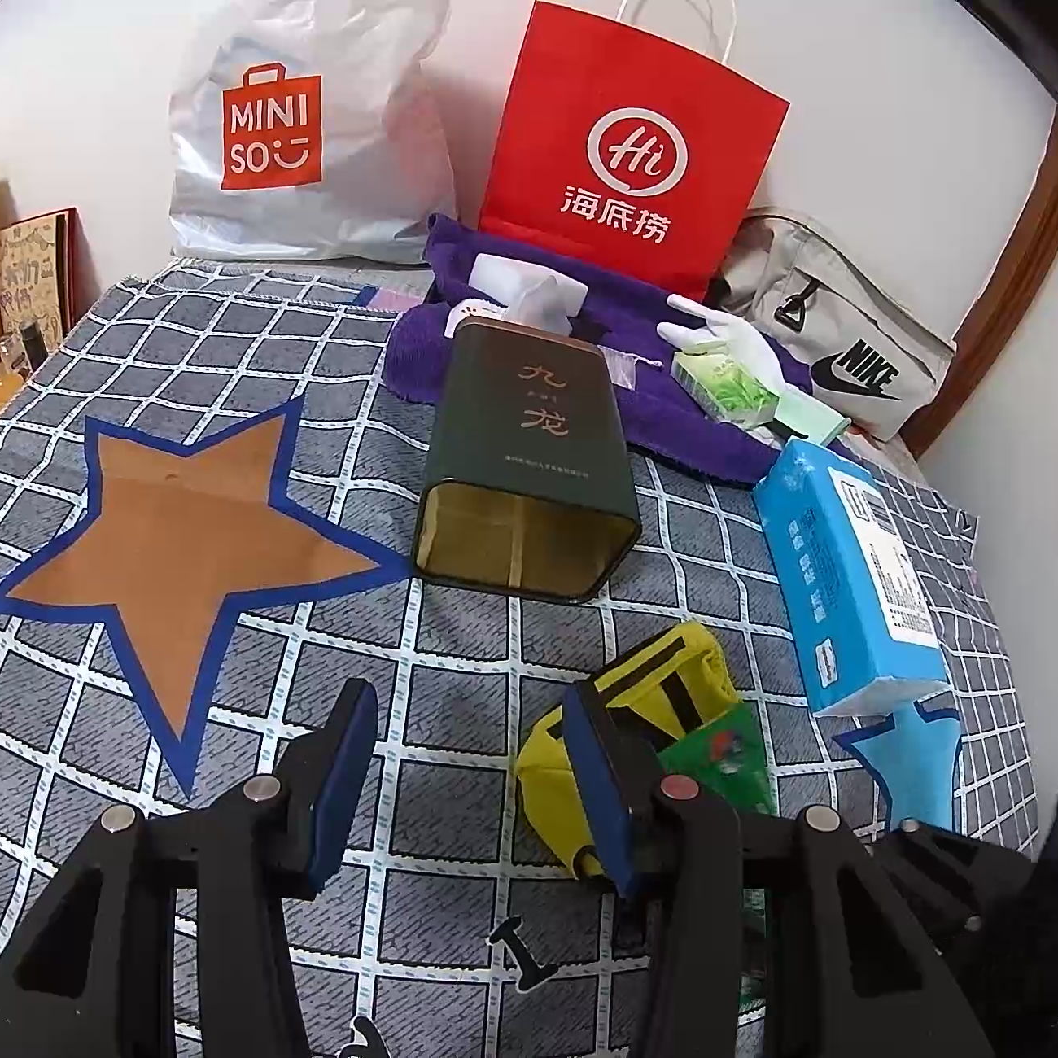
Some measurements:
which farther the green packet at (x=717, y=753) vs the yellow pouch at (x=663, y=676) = The yellow pouch
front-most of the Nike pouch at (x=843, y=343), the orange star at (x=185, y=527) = The orange star
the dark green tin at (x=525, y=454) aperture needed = 7.7 centimeters
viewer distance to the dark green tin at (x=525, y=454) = 17.4 centimeters
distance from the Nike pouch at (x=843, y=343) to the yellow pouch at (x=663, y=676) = 45.1 centimeters
